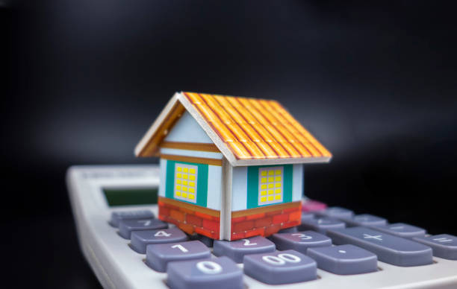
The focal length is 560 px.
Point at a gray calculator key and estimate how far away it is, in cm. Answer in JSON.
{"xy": [384, 246], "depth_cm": 11.9}
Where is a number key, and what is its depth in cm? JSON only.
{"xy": [280, 267], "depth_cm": 10.2}
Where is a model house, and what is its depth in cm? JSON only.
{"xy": [229, 164], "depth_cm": 12.1}
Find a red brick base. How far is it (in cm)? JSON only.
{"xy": [265, 220], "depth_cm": 12.8}
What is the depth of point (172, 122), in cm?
13.7
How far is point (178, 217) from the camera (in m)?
0.14
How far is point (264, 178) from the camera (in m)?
0.13
